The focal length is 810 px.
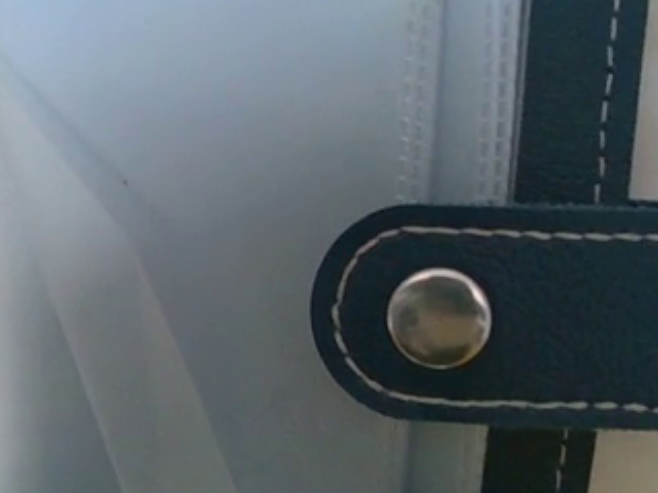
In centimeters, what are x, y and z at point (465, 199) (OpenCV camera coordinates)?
(1.4, -0.5, 9.0)

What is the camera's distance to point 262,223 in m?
0.092

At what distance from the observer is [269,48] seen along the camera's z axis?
0.090 meters

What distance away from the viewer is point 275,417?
0.306ft

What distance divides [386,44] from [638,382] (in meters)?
0.043

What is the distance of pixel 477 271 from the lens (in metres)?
0.082

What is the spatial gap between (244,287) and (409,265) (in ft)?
0.069

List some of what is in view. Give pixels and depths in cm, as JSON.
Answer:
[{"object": "card holder", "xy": [582, 54], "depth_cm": 9.3}]

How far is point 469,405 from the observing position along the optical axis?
0.270 ft

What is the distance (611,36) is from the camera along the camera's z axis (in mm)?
93

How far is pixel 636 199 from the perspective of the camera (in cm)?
9.6

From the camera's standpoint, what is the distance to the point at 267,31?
9.0 cm

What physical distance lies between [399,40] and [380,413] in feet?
0.129

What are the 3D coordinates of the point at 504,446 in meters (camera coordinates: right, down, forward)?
(0.019, 0.023, 0.095)
